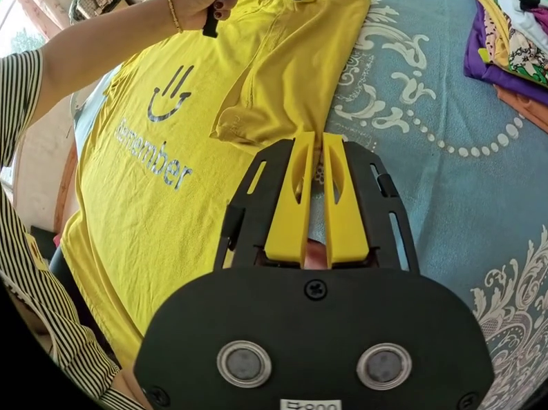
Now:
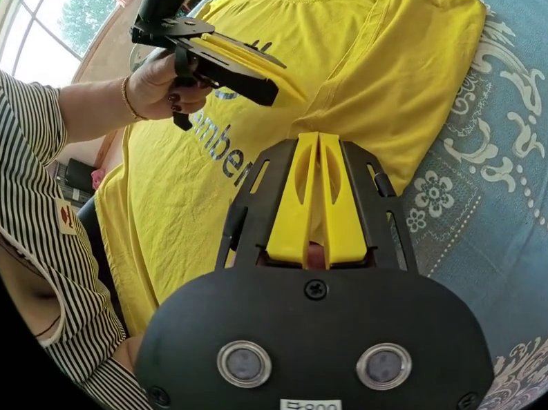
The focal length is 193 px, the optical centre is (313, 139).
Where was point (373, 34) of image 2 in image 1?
[273, 42]
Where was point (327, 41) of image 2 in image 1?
[238, 55]
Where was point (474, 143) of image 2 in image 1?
[362, 103]
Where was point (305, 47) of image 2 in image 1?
[220, 64]
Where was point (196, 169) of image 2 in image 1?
[143, 187]
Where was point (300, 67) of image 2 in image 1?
[217, 81]
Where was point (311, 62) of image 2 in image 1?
[225, 75]
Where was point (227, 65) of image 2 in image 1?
moved
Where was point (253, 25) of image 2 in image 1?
[177, 53]
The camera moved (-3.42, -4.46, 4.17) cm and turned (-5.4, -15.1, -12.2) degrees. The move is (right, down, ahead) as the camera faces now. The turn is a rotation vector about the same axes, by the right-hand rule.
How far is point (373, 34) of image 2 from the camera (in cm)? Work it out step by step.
In image 1: (273, 42)
Lens distortion: too large to triangulate
Depth by eye ≈ 22.8 cm
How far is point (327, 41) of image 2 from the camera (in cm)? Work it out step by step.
In image 1: (238, 55)
Lens distortion: too large to triangulate
Depth by eye ≈ 26.0 cm
